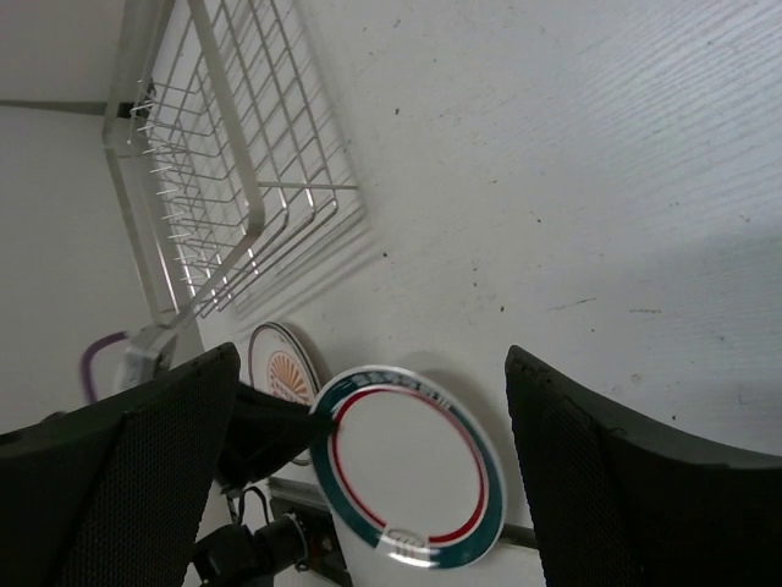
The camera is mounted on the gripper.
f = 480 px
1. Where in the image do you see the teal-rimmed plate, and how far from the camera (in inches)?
409,471, 16 inches
